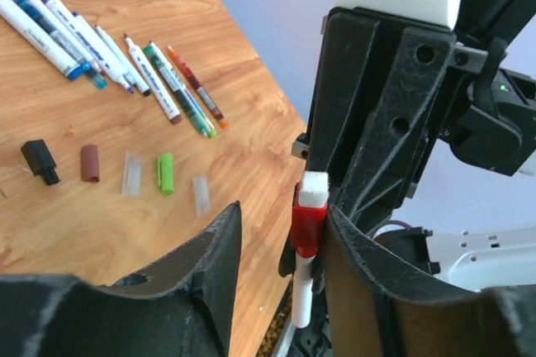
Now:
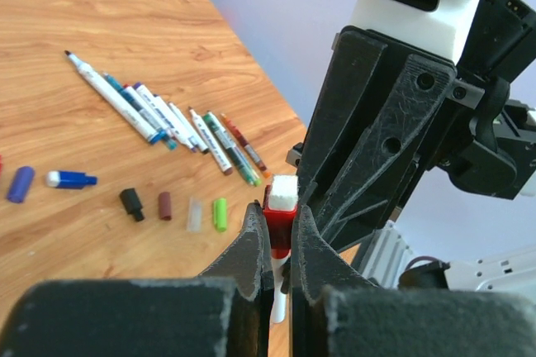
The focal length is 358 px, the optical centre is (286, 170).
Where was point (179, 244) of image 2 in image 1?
[111, 212]
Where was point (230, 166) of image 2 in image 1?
[178, 113]
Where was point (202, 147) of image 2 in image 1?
[142, 87]
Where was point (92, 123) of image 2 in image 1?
out of view
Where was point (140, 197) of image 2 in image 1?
[53, 151]
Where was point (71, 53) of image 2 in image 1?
out of view
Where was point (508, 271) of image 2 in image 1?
[495, 245]
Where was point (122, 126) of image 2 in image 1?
[25, 53]
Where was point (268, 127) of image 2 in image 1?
[226, 67]
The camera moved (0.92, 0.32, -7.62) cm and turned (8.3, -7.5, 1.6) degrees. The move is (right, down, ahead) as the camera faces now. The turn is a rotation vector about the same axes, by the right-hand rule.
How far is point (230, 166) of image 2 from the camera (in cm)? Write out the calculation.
Same point in image 1: (178, 113)
Lens distortion: small
Corrected for the turn = (178, 113) rotated by (-8.3, 7.5, -1.6) degrees = (228, 169)
Parallax in y = 169 - 166 = 3 px, too small to triangulate
Estimated depth ~ 48.3 cm
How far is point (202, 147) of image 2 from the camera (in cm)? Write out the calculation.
Same point in image 1: (142, 87)
Lens distortion: small
Corrected for the turn = (142, 87) rotated by (-8.3, 7.5, -1.6) degrees = (195, 146)
Parallax in x = 195 - 202 = -7 px, too small to triangulate
Estimated depth ~ 47.0 cm
